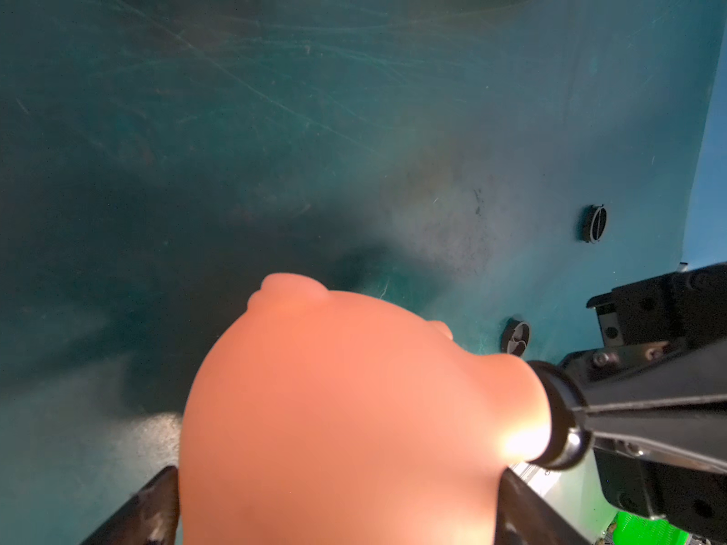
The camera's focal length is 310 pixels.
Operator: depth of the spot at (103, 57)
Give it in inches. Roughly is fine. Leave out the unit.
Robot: 4
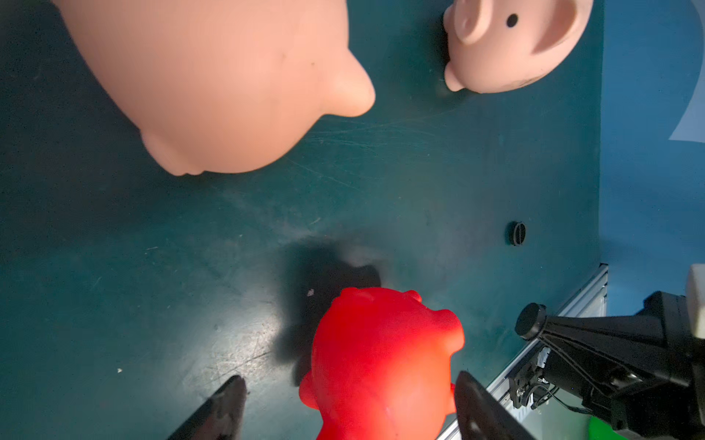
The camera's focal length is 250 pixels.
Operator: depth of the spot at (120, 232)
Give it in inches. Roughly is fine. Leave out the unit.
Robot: 6
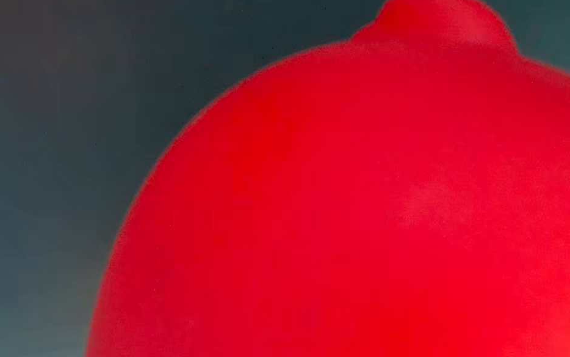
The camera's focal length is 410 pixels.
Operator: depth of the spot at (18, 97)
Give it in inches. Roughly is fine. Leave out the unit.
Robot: 5
